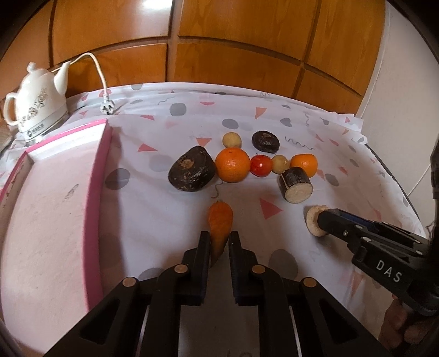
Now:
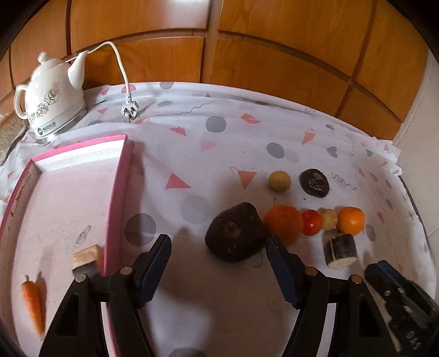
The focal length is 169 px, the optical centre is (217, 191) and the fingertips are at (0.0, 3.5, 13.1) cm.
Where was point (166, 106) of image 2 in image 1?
[138, 103]
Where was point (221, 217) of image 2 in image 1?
[179, 159]
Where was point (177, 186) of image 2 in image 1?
[147, 149]
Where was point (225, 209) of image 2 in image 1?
[182, 154]
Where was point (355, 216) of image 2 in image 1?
[306, 158]
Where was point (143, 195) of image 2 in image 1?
[120, 159]
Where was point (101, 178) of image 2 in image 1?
[86, 154]
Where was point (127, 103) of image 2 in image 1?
[105, 102]
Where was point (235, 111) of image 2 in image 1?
[195, 99]
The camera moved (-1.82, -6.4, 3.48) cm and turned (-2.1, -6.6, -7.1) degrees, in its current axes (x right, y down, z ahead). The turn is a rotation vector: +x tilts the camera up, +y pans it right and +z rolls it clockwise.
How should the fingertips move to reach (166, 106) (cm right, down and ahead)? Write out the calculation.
In image 1: (138, 103)
Lens distortion: too large to triangulate
Depth ≈ 28.3 cm
Right of the camera ≈ -9.7 cm
Down from the camera ≈ -16.3 cm
Offset = (right, down, depth) - fingertips = (-9.7, -16.3, 28.3) - (0.0, 3.5, 13.1) = (-9.7, -19.8, 15.2) cm
Would closing now pinch that exact spot? no
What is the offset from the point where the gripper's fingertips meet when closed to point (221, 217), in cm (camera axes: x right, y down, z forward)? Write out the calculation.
In image 1: (179, 159)
Lens distortion: small
Corrected for the turn = (179, 159) rotated by (2.1, 6.6, 7.1) degrees = (203, 150)
Disparity in y = 150 - 217 = -67 px
Pixels from centre = 150 - 191 = -41 px
Depth = (focal length × move down - pixels from centre × move ahead) / disparity = (169 × (-6.4) - (-41) × 3.48) / (-67) = (-1081.6 - (-142.68)) / (-67) = -938.92 / (-67) = 14.0 cm
Right of the camera = (x - centre x) × depth / focal length = (221 - 217) × 14.0 / 169 = 0.3 cm
Down from the camera = (y - centre y) × depth / focal length = (217 - 191) × 14.0 / 169 = 2.2 cm
Offset = (right, down, depth) - fingertips = (0.3, 2.2, 14.0) - (0.0, 3.5, 13.1) = (0.3, -1.3, 0.9) cm
Would closing now pinch that exact spot? maybe
